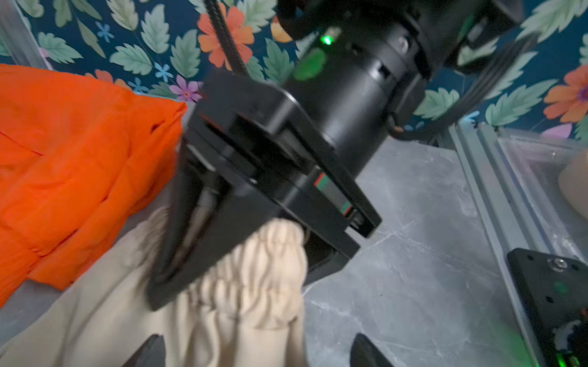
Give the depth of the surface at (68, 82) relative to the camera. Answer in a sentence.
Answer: The depth is 0.333 m.
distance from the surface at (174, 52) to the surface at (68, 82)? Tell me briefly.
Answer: Around 0.161 m, point to point.
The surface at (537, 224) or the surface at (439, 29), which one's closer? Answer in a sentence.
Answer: The surface at (439, 29) is nearer.
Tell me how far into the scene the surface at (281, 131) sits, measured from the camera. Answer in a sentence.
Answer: That's 0.083 m.
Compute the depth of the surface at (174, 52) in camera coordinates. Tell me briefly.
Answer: 0.421 m from the camera.
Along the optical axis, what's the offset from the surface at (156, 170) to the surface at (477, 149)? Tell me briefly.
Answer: By about 0.130 m.
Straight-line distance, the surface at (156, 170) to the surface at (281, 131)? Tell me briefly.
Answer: Somewhere around 0.252 m.
